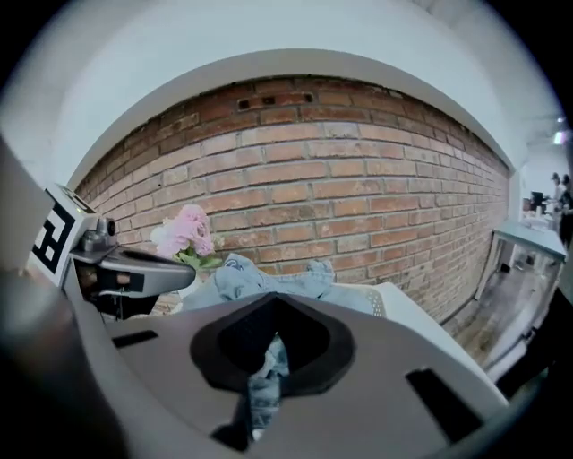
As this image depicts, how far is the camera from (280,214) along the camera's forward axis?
382 mm

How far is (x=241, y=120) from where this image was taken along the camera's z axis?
0.322 metres

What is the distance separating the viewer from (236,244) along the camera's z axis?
401mm

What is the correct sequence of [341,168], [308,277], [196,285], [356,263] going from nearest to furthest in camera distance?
[308,277], [196,285], [341,168], [356,263]

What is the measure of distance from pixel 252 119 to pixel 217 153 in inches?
5.63

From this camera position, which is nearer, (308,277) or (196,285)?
(308,277)

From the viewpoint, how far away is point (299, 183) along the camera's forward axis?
36.5 cm

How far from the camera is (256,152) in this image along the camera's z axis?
345 mm

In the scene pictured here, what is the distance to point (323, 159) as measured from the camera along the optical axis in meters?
0.349

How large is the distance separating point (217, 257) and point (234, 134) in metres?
0.381

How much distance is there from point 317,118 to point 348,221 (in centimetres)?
31.9

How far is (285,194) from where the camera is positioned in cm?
37.0

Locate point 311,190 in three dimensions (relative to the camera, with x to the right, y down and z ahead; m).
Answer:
(0.082, -0.108, 0.369)

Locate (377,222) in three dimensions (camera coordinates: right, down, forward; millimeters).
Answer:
(308, -20, 384)

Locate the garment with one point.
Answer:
[269,281]

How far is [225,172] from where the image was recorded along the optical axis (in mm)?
357

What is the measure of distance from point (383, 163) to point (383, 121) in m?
0.151
